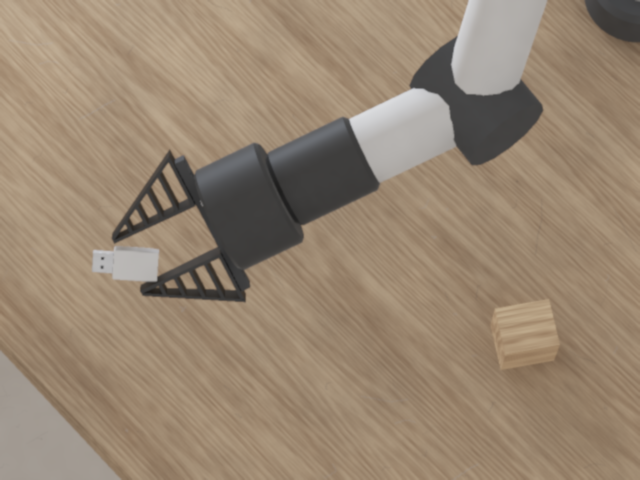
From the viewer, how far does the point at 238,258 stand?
1184mm

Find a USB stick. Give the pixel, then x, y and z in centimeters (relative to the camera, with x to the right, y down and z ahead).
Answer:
(127,263), at (-11.1, 1.4, 120.5)

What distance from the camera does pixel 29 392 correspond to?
6.703 feet

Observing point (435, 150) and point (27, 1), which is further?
point (27, 1)

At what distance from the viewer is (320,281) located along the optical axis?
1.33 metres

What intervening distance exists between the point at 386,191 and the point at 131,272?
218 millimetres

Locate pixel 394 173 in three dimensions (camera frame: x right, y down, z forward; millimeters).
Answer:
(42, -38, 1188)

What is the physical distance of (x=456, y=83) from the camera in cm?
116.7

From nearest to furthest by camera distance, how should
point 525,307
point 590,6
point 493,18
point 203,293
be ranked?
point 493,18
point 203,293
point 525,307
point 590,6

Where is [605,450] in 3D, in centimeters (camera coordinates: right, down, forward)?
(17.6, 13.0, 129.6)

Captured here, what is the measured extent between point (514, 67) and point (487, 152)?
0.06m

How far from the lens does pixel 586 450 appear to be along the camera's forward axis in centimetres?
129.6

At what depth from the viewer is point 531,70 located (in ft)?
4.55

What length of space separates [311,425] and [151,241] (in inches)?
6.26

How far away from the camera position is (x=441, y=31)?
1397 mm

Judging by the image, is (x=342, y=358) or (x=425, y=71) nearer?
(x=425, y=71)

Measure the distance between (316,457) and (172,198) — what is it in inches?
8.04

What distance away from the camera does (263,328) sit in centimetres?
132.2
